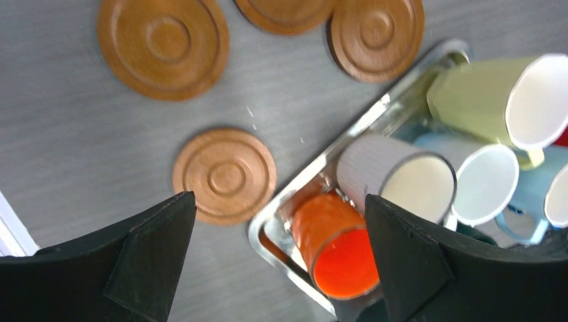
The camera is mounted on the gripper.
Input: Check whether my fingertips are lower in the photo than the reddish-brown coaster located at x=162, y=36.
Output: yes
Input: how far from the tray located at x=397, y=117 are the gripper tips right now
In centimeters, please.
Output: 25.5 centimeters
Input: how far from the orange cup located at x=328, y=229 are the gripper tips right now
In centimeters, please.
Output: 14.9 centimeters
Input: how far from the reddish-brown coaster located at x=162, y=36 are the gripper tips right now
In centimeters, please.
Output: 19.8 centimeters
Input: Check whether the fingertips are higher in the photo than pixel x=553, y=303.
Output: yes
